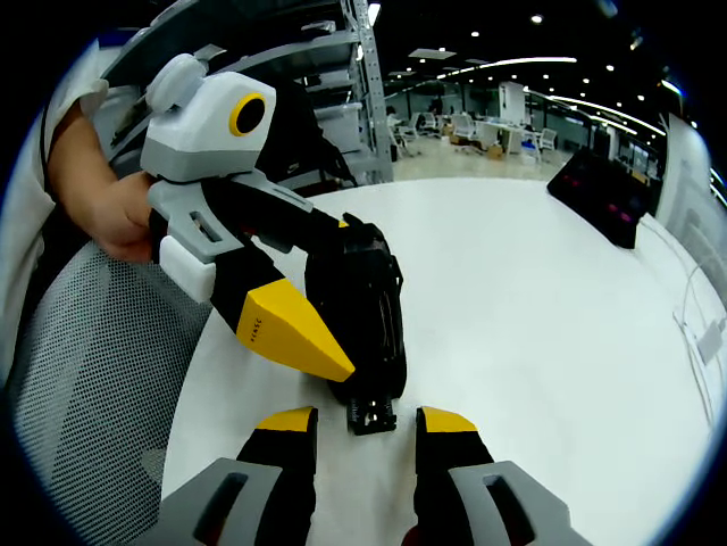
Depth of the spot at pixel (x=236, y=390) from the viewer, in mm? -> about 155 mm
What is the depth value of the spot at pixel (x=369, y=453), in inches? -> about 4.5 in
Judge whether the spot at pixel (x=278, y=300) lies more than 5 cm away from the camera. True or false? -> true
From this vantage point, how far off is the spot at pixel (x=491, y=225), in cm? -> about 28.2 cm
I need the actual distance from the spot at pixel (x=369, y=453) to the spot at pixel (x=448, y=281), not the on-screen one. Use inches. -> about 6.3 in
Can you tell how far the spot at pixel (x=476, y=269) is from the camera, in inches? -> about 8.7 in
